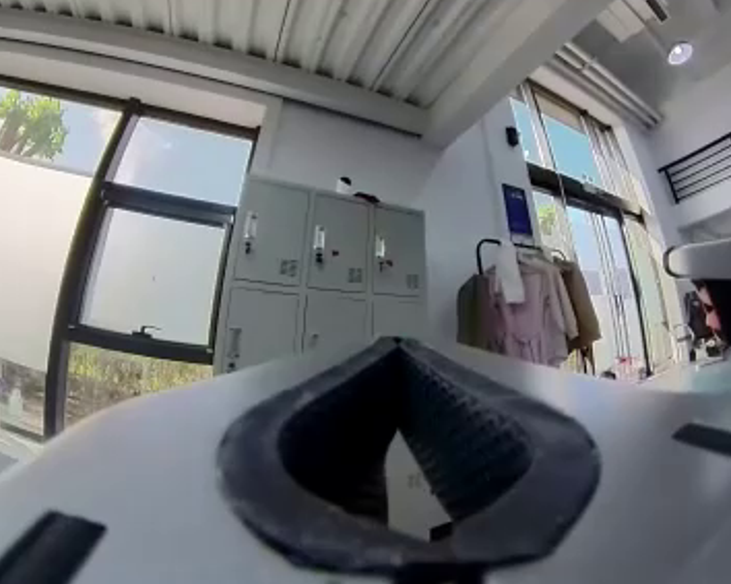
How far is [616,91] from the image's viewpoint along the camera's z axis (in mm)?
3488

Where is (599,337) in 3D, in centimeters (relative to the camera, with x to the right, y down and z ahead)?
(152.3, 38.9, 181.8)

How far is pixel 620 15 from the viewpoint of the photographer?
7.911 ft

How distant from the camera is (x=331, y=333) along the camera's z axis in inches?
51.24

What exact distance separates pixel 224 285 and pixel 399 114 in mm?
1710

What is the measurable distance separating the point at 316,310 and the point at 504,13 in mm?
1951

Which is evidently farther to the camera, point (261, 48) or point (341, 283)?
point (261, 48)

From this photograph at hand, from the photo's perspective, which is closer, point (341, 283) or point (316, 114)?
point (341, 283)

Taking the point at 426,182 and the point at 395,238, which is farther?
the point at 426,182

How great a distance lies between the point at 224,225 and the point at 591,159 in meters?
4.884

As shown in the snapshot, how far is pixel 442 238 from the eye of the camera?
2085 millimetres

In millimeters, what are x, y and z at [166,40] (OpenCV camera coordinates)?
(-1347, -1489, 1387)

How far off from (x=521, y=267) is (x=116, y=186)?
2.689 meters

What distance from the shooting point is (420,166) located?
2.122 metres

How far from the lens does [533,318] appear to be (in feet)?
6.319

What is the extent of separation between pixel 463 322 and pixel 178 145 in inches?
87.49

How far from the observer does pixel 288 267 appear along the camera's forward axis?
1.260 metres

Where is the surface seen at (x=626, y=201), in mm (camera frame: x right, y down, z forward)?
(4025, -1148, 3739)

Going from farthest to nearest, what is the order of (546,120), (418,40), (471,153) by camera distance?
(546,120) > (471,153) > (418,40)

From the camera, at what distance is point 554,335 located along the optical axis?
1.894 m

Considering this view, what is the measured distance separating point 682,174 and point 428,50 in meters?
5.809

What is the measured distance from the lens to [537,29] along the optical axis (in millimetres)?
1108

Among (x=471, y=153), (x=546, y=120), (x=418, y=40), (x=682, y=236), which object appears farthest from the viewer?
(x=682, y=236)
